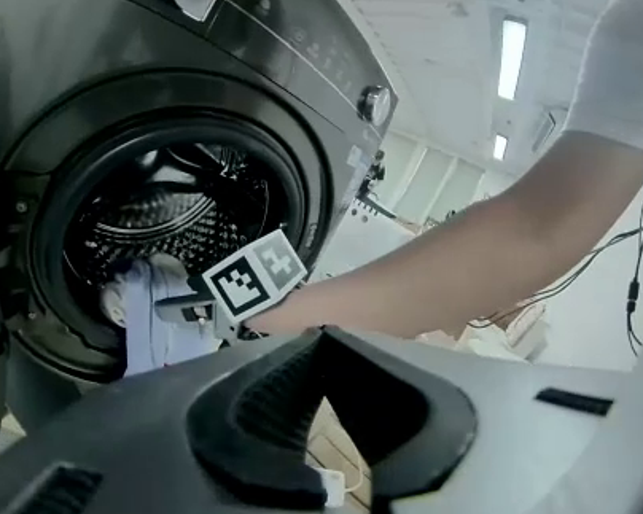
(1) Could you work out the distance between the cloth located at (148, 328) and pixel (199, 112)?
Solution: roughly 305 mm
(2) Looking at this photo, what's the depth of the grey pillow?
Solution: The camera can't see the grey pillow from here.
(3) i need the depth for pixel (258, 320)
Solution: roughly 266 mm
